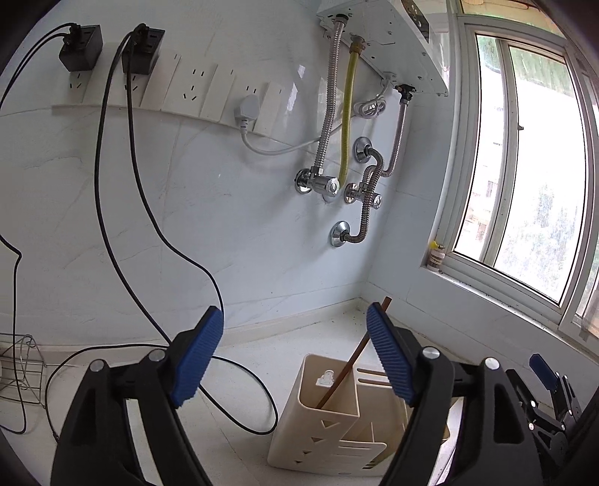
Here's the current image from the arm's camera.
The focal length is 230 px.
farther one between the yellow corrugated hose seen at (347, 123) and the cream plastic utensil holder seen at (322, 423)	the yellow corrugated hose
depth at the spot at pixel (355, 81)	0.385 m
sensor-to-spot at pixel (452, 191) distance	0.559 m
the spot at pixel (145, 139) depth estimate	0.224 m
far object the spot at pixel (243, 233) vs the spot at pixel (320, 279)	the spot at pixel (320, 279)
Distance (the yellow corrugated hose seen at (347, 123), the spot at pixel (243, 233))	0.270 m
